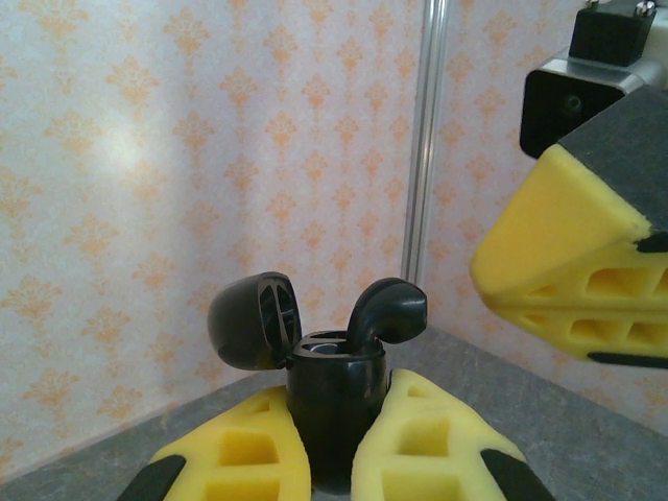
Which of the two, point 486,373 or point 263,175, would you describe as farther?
point 486,373

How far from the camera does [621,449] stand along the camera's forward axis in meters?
0.574

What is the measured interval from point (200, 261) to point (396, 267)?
1.559 ft

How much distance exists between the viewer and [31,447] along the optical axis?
0.517m

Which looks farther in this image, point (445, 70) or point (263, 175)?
point (445, 70)

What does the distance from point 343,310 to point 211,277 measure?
1.057 feet

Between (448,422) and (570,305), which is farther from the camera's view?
(570,305)

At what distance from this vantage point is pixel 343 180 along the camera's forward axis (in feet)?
2.502

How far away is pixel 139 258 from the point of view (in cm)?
55.1

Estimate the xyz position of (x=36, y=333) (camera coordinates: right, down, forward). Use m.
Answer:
(-0.353, 0.099, 0.490)

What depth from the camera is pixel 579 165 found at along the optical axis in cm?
9.5

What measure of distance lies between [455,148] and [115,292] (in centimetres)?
66.1

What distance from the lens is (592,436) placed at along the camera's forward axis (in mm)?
594

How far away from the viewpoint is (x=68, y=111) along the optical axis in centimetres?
45.6

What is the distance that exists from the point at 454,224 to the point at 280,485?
850mm

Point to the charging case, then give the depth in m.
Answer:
(335, 376), 0.080 m

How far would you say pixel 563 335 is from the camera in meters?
0.107

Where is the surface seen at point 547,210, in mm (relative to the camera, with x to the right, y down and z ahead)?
(52, -10, 96)
